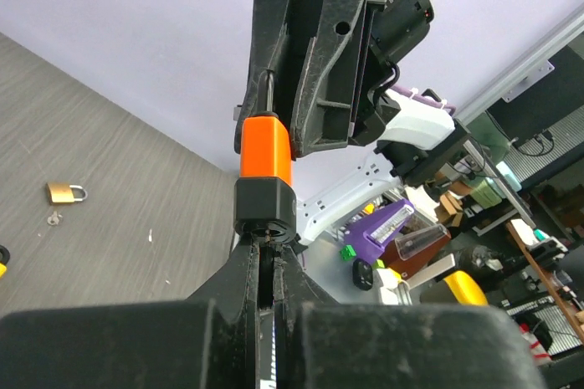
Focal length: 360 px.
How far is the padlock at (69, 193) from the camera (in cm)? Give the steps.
True span ≈ 5.8 cm
Edge pixels: (48, 193), (87, 193)
Span in pixels = 87 - 48 = 39 px
Depth = focal length × true span / span in pixels = 360 × 5.8 / 39 = 53.5 cm
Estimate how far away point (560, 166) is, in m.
4.32
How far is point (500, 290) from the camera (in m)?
3.34
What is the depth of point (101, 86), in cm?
77.5
